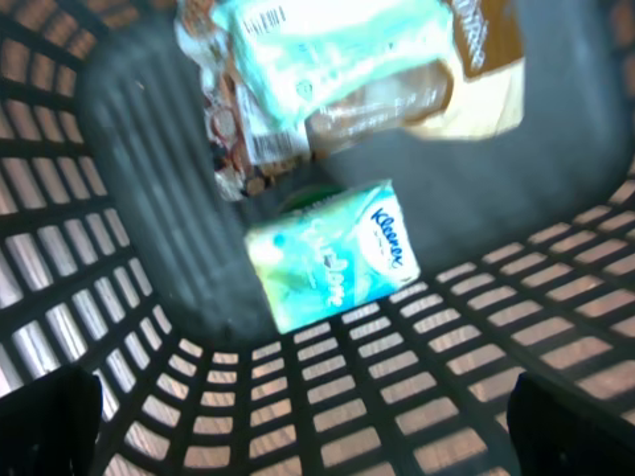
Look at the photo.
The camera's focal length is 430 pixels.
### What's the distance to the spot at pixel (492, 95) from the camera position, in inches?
From the viewpoint of this photo, the spot at pixel (492, 95) is 11.4 in away.

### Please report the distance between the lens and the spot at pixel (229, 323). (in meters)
In this image, the depth of the spot at pixel (229, 323) is roughly 0.314 m.

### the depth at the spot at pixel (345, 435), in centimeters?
The spot at pixel (345, 435) has a depth from the camera of 19.8 cm.

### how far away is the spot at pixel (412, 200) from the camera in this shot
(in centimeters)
The spot at pixel (412, 200) is at a depth of 31.8 cm.

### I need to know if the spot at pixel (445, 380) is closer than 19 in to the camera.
yes

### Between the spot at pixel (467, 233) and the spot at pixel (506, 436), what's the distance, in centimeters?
As the crow flies, the spot at pixel (467, 233) to the spot at pixel (506, 436) is 18.0 cm.

